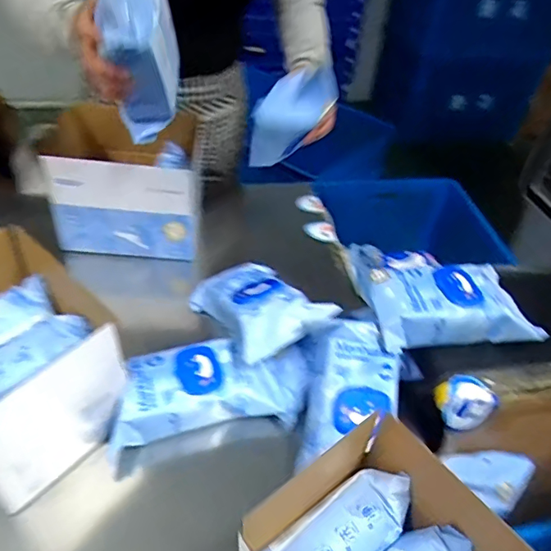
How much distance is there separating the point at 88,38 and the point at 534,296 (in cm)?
121.0

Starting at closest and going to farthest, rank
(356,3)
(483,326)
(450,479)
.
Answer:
(450,479)
(483,326)
(356,3)

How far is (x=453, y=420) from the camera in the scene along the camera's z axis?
27.95 inches

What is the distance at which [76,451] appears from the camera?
2.197ft

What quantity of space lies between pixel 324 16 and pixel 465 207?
32.89 inches

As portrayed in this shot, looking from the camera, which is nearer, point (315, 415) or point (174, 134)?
point (315, 415)

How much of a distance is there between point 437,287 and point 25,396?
54.7cm

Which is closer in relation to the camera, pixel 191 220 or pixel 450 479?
pixel 450 479

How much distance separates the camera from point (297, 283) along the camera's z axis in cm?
109.2

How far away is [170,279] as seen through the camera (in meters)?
0.967

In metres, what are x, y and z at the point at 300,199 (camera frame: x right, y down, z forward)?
(0.055, -0.167, 1.099)

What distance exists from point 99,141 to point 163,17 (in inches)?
17.23

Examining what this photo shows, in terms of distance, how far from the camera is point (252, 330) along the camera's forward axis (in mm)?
707

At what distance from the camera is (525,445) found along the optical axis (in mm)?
1394

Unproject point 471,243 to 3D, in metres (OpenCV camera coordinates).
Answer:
(0.622, -0.100, 1.592)

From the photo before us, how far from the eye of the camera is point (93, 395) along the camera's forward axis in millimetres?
638

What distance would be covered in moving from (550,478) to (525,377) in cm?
89.9

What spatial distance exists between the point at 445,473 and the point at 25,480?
485 millimetres

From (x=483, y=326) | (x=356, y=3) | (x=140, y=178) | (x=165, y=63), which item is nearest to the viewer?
(x=165, y=63)

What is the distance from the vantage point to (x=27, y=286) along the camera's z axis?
0.722 metres

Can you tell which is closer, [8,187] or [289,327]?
[289,327]

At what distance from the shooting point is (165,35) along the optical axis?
623 mm

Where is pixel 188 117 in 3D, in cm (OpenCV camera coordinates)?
(-16.0, -29.2, 92.5)
